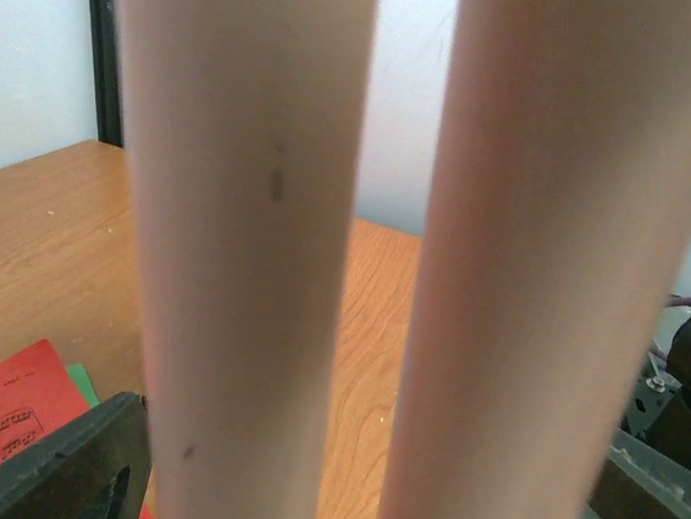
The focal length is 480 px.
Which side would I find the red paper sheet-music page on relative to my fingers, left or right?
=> Left.
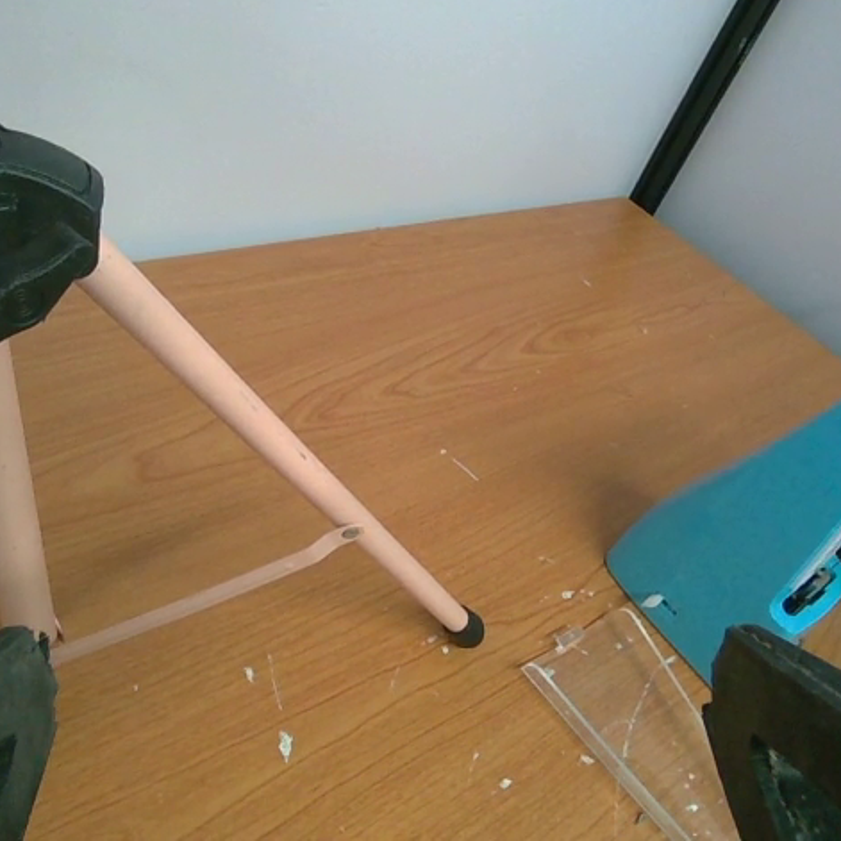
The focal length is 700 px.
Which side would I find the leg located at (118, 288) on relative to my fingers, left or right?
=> Left.
